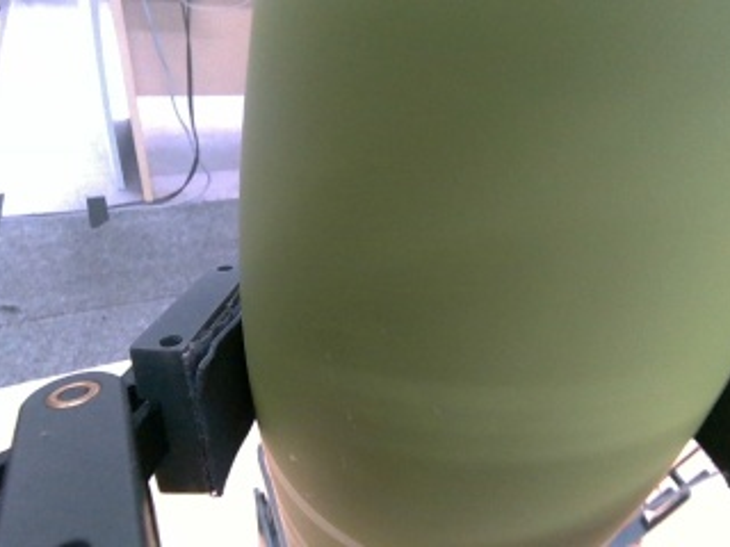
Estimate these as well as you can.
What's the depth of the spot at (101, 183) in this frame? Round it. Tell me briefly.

It's roughly 1.6 m from the lens.

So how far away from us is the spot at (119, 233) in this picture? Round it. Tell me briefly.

Approximately 1.4 m.

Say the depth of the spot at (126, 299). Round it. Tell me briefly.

It's about 1.3 m away.

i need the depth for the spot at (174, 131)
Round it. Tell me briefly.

It's 1.6 m away.

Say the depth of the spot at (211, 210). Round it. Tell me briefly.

It's 1.6 m away.

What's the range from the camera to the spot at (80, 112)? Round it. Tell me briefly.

It's 1.9 m away.

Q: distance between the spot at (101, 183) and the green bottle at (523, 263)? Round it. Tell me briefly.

About 1.8 m, straight-line.

